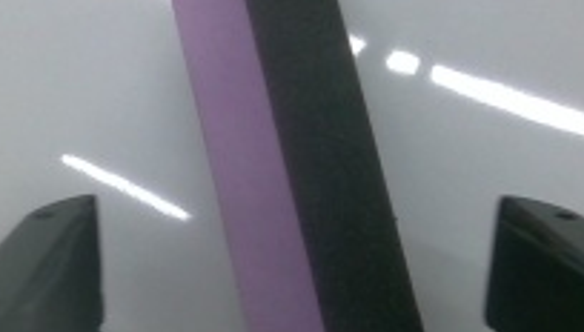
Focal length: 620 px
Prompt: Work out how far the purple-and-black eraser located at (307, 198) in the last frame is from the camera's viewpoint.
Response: 9.9 centimetres

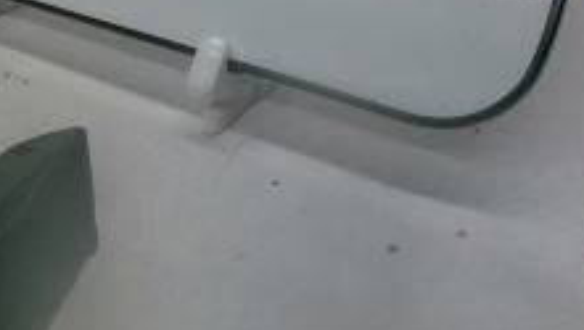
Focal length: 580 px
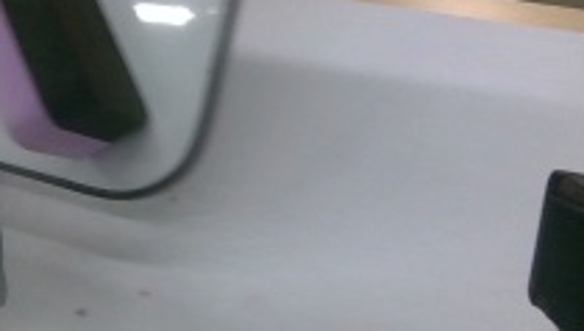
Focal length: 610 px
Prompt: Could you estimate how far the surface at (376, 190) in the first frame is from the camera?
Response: 9.8 centimetres

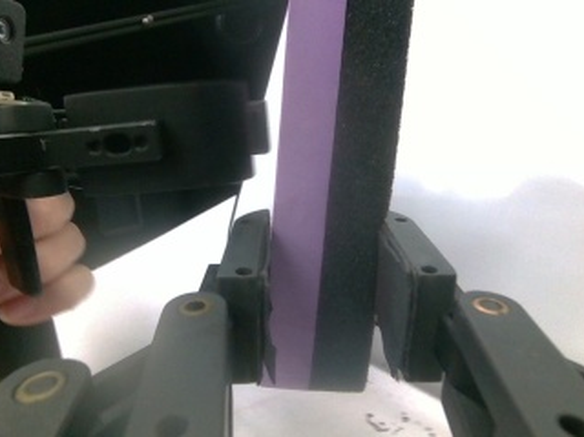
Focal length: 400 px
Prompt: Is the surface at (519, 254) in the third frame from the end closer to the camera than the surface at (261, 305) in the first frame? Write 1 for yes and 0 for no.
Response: 0

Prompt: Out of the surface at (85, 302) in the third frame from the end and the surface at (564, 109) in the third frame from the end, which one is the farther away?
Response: the surface at (564, 109) in the third frame from the end

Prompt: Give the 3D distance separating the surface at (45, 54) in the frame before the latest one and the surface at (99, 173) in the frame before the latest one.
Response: 5.8 centimetres

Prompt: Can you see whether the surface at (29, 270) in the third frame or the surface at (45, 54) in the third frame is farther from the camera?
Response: the surface at (29, 270) in the third frame

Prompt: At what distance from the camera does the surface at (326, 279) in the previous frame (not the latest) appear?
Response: 21.7 centimetres

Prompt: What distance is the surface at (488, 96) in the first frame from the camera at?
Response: 14.5 centimetres

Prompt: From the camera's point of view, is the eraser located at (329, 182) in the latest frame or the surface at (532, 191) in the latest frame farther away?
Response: the surface at (532, 191) in the latest frame

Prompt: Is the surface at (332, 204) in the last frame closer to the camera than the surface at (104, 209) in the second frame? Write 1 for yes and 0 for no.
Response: 1

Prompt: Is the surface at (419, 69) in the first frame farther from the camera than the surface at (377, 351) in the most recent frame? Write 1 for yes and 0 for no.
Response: 0

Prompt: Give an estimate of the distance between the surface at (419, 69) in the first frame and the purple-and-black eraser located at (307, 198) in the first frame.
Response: 6.2 centimetres

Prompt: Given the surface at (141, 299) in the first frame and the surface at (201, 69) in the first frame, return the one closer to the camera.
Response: the surface at (201, 69) in the first frame

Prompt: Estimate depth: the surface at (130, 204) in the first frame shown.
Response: 15.6 centimetres

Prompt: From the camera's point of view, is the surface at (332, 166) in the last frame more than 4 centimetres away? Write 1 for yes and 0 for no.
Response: 1

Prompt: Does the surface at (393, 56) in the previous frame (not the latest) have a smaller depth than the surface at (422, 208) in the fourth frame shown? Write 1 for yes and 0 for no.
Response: 0

